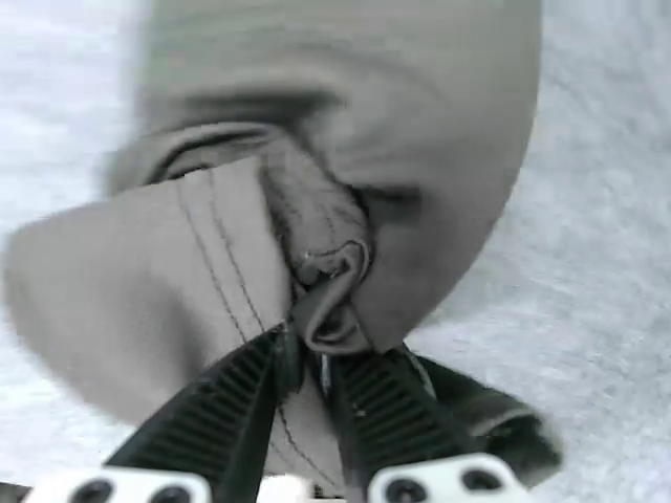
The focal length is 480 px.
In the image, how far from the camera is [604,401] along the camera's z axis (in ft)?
0.78

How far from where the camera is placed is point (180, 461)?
0.277 feet

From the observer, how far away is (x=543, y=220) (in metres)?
0.18

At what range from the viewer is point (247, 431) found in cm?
9.4

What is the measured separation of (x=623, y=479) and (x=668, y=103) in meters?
0.23

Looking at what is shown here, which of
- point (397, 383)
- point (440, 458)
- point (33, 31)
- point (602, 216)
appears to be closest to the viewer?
point (440, 458)

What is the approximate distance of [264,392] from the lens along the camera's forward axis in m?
0.11

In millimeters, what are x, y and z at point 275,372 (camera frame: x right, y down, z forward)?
(-12, 31, 118)

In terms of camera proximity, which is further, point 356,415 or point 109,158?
point 109,158

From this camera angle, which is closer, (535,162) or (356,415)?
(356,415)

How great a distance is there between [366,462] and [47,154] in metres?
0.15

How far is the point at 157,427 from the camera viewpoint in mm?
92

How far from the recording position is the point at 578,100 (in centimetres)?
15.5

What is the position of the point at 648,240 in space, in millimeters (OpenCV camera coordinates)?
(125, -2, 185)

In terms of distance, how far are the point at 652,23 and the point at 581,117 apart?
3.2cm

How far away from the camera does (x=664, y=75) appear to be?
0.15m

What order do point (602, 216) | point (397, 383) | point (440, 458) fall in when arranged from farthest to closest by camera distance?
point (602, 216)
point (397, 383)
point (440, 458)

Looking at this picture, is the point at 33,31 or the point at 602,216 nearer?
the point at 33,31

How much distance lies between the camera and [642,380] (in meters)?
0.23

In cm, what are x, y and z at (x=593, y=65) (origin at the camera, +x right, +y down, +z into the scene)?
(8.4, -5.6, 14.9)

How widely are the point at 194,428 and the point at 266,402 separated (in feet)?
0.07

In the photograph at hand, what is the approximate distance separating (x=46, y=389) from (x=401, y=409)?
0.20 metres

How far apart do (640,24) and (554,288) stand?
101 millimetres
